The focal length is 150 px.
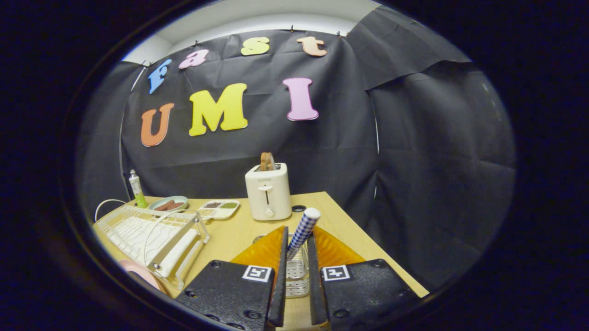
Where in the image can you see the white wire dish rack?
[152, 234]

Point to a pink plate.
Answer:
(140,272)

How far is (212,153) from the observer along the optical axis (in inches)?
26.75

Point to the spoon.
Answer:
(303, 230)

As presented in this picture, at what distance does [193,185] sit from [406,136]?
3.797 ft

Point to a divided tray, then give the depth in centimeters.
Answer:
(220, 209), 48.2 centimeters

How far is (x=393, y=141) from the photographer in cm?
66.3

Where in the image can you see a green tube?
(136, 188)

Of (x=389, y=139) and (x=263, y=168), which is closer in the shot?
(x=263, y=168)

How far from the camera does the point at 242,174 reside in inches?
28.35

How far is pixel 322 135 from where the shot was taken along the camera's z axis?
765 millimetres

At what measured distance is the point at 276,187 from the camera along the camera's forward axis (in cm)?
39.6

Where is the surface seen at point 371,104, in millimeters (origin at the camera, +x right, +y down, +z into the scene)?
(462, -474, 771)

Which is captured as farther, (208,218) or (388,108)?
(388,108)

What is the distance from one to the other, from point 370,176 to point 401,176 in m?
0.215

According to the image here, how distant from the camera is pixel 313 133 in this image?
0.757 meters

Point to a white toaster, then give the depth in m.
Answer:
(268, 191), 0.393 m

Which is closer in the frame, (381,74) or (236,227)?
(236,227)

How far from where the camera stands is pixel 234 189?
72.0 centimetres

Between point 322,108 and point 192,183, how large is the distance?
87.1cm

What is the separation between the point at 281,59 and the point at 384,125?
78.1 centimetres

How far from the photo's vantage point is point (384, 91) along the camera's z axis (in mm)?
625

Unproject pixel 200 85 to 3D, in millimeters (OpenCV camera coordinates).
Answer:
(-594, -586, 599)
